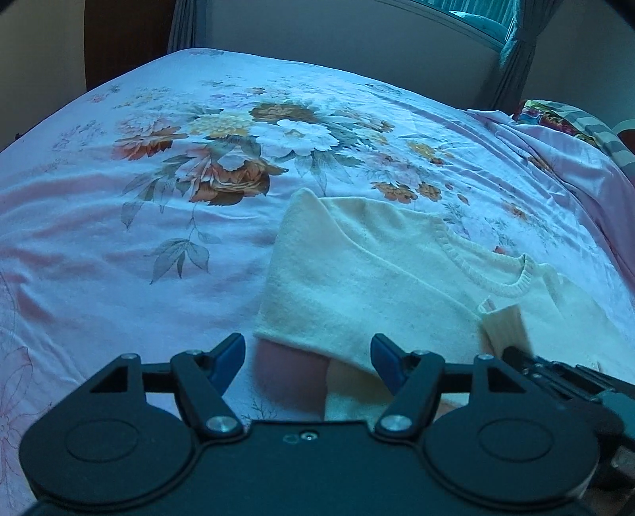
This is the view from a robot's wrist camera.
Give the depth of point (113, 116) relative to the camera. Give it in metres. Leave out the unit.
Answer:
0.390
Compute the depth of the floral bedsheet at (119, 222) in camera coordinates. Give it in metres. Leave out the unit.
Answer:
0.248
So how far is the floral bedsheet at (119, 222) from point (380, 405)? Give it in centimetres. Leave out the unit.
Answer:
28.1
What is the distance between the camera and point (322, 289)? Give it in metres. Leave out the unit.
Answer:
0.211
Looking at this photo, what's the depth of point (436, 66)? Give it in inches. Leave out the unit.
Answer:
51.3
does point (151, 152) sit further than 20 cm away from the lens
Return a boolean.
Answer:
True
